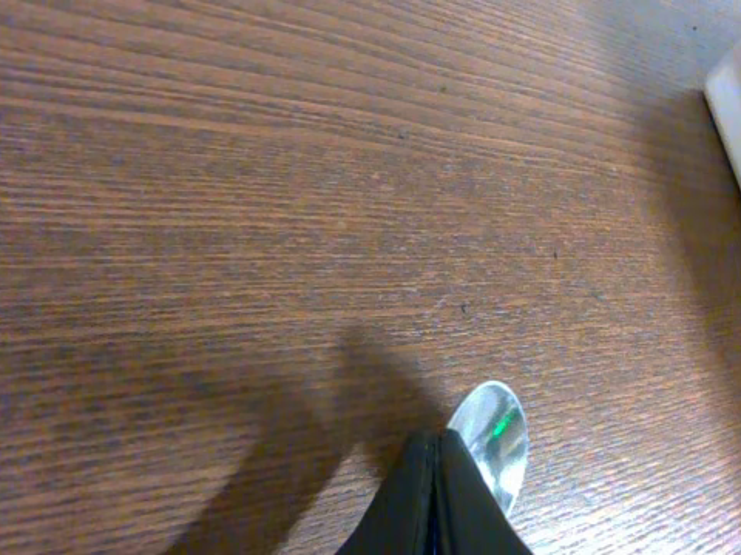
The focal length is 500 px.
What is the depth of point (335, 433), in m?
0.10
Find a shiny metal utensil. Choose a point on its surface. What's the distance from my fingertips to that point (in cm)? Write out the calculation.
Where the fingertips would meet: pixel (432, 456), depth ≈ 9.5 cm
Shiny metal utensil: pixel (490, 417), depth ≈ 12.4 cm
Forward = object depth - fingertip depth = 12.4 - 9.5 = 2.9 cm
Right of the fingertips ≈ 1.4 cm
Down from the fingertips ≈ 0.0 cm
Distance = √(forward² + right² + down²) = √(2.9² + 1.4² + 0.0²) = 3.2 cm
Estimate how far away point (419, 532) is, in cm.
6.1
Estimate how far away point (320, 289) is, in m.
0.11
